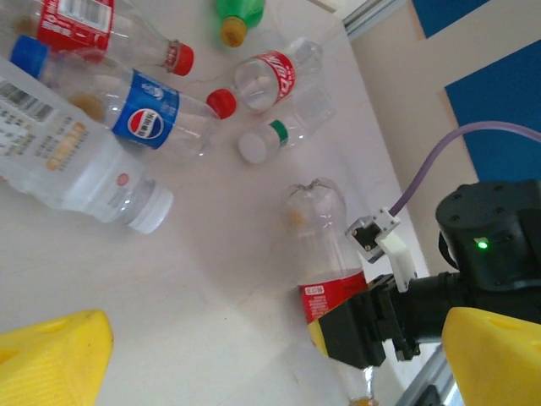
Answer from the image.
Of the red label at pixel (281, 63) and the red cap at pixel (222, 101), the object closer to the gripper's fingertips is the red cap.
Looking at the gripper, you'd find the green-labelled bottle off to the left in this shot.
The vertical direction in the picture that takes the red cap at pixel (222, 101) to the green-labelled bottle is up.
